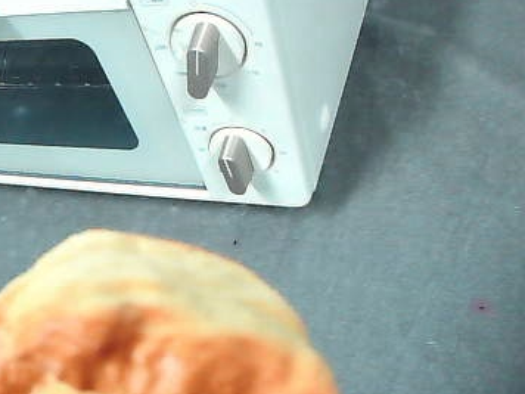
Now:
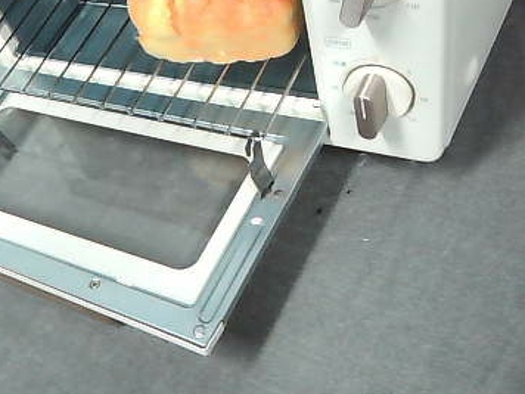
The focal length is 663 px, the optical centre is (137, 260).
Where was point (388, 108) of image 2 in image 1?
[252, 164]
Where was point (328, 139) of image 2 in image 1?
[206, 195]
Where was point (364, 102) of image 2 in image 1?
[228, 163]
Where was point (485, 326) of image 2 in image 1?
[376, 358]
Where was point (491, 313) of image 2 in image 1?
[379, 344]
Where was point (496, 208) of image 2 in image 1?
[369, 242]
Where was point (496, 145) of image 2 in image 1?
[361, 181]
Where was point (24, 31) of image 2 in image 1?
out of view
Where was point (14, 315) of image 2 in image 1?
out of view
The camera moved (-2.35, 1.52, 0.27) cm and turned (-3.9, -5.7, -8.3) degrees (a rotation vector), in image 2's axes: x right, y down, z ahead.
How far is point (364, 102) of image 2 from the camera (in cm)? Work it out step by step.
Match in image 1: (228, 163)
Lens distortion: small
With the camera's turn undone = (228, 163) rotated by (3.9, 5.7, 8.3) degrees = (315, 134)
Disparity in x = 315 - 364 = -49 px
Pixels from centre = 315 - 137 = 178 px
Depth = (focal length * move right - pixels from centre * move ahead) / disparity = (663 * (-2.35) - 178 * 0.27) / (-49) = (-1558.05 - 48.06) / (-49) = -1606.11 / (-49) = 32.8 cm
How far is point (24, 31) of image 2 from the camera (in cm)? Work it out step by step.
Match in image 1: out of view, so can't triangulate
Depth ≈ 53.8 cm
